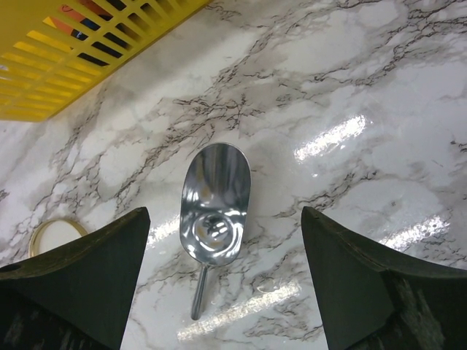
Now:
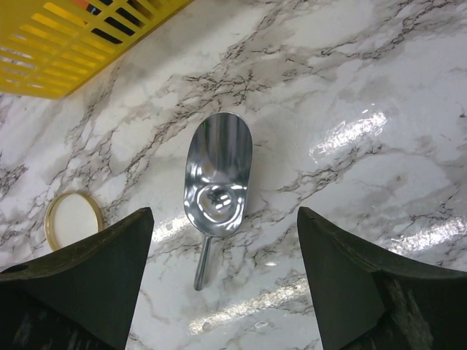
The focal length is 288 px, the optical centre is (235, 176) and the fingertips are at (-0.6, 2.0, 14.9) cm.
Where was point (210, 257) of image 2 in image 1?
[207, 285]
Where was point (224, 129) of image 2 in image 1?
[221, 160]
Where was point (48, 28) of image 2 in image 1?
[32, 56]
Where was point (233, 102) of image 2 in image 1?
[227, 126]
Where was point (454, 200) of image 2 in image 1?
[447, 225]
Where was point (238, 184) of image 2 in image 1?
[235, 209]
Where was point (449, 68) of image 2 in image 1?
[439, 95]
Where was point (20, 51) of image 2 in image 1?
[3, 79]
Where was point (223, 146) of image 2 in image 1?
[221, 174]
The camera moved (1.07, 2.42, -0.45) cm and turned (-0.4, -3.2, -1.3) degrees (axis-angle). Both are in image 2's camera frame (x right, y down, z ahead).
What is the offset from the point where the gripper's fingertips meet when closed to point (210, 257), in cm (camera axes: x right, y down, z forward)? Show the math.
Same point in image 1: (207, 285)
Lens distortion: small
With the camera's turn undone = (207, 285) rotated by (0.4, 3.2, 1.3) degrees = (221, 282)
Shift in y = 282 - 257 = 25 px
Pixels from centre = 282 - 176 = 106 px
Depth = (focal length * move down - pixels from centre * move ahead) / shift = (288 * 2.42 - 106 * (-0.45)) / 25 = (696.96 - (-47.7)) / 25 = 744.66 / 25 = 29.8 cm
Right of the camera = (x - centre x) * depth / focal length = (210 - 235) * 29.8 / 288 = -2.6 cm
Down from the camera = (y - centre y) * depth / focal length = (257 - 176) * 29.8 / 288 = 8.4 cm
From the fingertips = (right, down, depth) - fingertips = (-2.6, 8.4, 29.8) - (-0.6, 2.0, 14.9) = (-2.0, 6.4, 14.9) cm
Between the fingers? no
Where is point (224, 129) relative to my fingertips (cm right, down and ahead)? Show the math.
Same point in image 1: (221, 160)
Lens distortion: small
With the camera's turn undone = (221, 160) rotated by (0.4, 3.2, 1.3) degrees = (237, 158)
Shift in y = 158 - 129 = 29 px
Pixels from centre = 158 - 176 = -18 px
Depth = (focal length * move down - pixels from centre * move ahead) / shift = (288 * 2.42 - (-18) * (-0.45)) / 29 = (696.96 - 8.1) / 29 = 688.86 / 29 = 23.8 cm
Right of the camera = (x - centre x) * depth / focal length = (224 - 235) * 23.8 / 288 = -0.9 cm
Down from the camera = (y - centre y) * depth / focal length = (129 - 176) * 23.8 / 288 = -3.9 cm
From the fingertips = (right, down, depth) - fingertips = (-0.9, -3.9, 23.8) - (-0.6, 2.0, 14.9) = (-0.3, -5.9, 8.9) cm
Between the fingers? no
